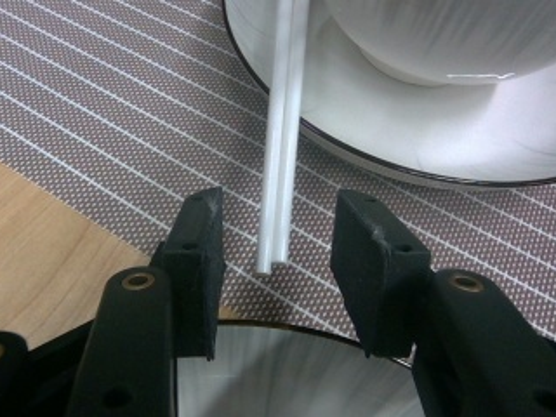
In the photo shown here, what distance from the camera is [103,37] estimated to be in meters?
0.18

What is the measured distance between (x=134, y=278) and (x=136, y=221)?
0.235 feet

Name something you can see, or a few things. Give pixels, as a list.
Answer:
- chopsticks (280, 174)

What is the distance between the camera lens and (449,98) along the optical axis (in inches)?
6.68

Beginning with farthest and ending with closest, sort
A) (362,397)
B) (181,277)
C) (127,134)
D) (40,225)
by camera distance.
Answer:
(127,134), (40,225), (362,397), (181,277)

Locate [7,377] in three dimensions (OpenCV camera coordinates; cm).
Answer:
(-3.8, 2.4, 4.9)

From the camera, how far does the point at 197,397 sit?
87 mm

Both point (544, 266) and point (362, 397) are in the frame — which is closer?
point (362, 397)

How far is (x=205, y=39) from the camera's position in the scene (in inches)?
7.19

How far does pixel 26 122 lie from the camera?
15.0cm

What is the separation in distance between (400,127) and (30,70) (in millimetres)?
165

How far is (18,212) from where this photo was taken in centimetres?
13.2

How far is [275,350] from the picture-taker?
0.295ft

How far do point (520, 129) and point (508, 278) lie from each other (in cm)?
6.4

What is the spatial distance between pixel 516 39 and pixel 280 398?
4.79 inches

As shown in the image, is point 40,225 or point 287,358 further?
point 40,225

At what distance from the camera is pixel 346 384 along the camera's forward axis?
0.09 meters

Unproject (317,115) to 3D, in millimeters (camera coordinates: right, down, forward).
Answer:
(15, -38, 155)
